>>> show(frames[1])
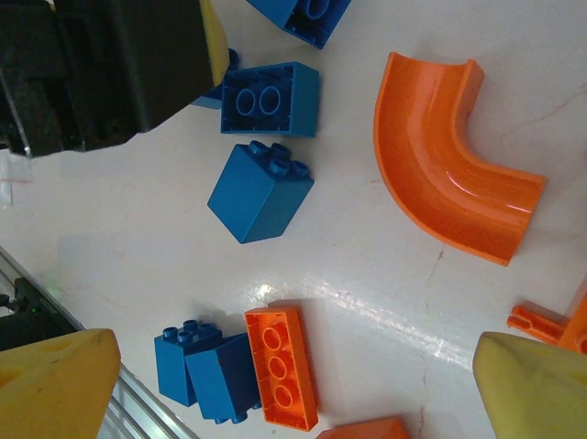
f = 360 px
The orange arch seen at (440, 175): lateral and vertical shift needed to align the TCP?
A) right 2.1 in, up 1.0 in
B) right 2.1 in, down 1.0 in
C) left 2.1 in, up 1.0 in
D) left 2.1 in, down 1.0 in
A)
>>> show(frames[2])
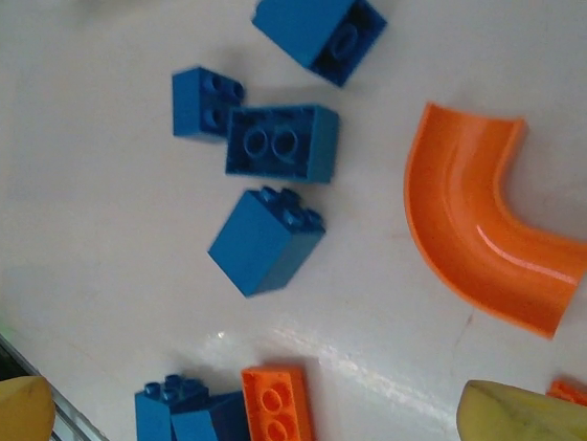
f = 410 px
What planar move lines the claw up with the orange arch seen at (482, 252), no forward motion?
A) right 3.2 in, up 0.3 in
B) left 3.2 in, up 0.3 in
A)
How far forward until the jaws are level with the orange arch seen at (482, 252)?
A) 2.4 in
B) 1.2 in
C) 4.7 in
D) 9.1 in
A)
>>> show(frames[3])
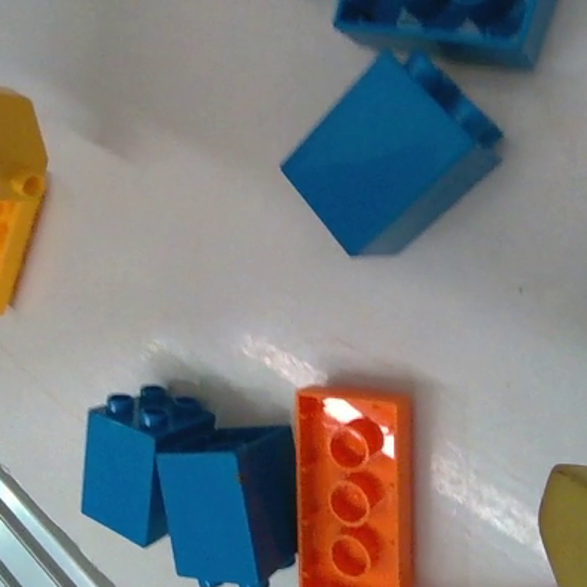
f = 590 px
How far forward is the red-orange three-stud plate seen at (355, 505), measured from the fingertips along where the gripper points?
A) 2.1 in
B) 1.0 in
A)
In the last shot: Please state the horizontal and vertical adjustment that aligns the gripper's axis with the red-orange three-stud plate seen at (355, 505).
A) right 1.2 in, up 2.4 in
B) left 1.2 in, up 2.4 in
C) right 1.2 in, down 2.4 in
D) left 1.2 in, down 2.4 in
C)
